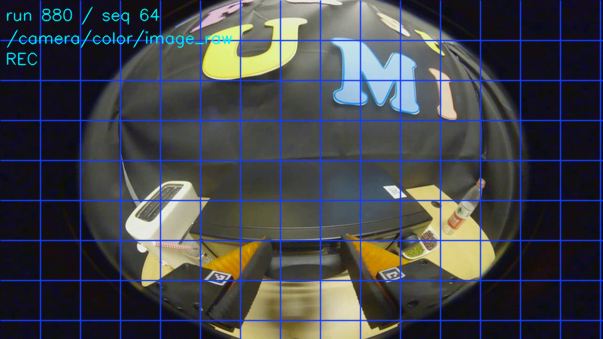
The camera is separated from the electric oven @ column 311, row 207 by nineteen centimetres.
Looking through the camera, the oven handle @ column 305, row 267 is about twelve centimetres away.
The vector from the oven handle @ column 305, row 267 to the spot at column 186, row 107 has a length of fifty-four centimetres.
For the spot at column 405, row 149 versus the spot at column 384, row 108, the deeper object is the spot at column 405, row 149.
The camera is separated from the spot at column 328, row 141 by forty-three centimetres.
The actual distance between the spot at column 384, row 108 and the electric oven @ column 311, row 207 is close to forty-three centimetres.
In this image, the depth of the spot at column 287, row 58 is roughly twenty-nine centimetres.
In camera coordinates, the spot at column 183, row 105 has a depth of thirty-two centimetres.
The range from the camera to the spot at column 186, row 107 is thirty-three centimetres.
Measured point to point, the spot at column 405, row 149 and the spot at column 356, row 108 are twenty-six centimetres apart.
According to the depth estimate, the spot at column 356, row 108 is thirty-nine centimetres from the camera.
